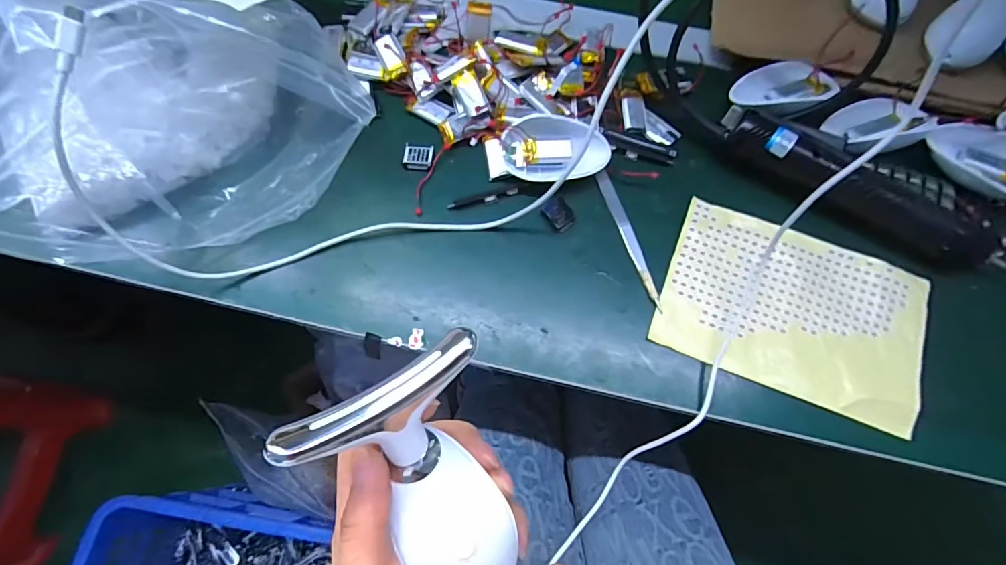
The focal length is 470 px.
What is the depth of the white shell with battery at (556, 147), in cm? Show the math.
Edges: (502, 147), (610, 147)
Actual span across the view ≈ 8.5 cm
Span in the image = 610 - 502 = 108 px
Depth = focal length × actual span / span in the image = 470 × 8.5 / 108 = 37.0 cm
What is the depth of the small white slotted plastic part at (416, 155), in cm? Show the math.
Edges: (402, 157), (433, 157)
Actual span across the view ≈ 2.5 cm
Span in the image = 433 - 402 = 31 px
Depth = focal length × actual span / span in the image = 470 × 2.5 / 31 = 37.9 cm
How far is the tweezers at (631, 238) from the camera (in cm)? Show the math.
Edges: (599, 172), (658, 303)
Actual span across the view ≈ 11.1 cm
Span in the image = √((658 - 599)² + (303 - 172)²) = 144 px
Depth = focal length × actual span / span in the image = 470 × 11.1 / 144 = 36.2 cm
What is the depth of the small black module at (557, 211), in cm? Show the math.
Edges: (547, 201), (569, 228)
Actual span across the view ≈ 2.7 cm
Span in the image = √((569 - 547)² + (228 - 201)²) = 35 px
Depth = focal length × actual span / span in the image = 470 × 2.7 / 35 = 36.3 cm
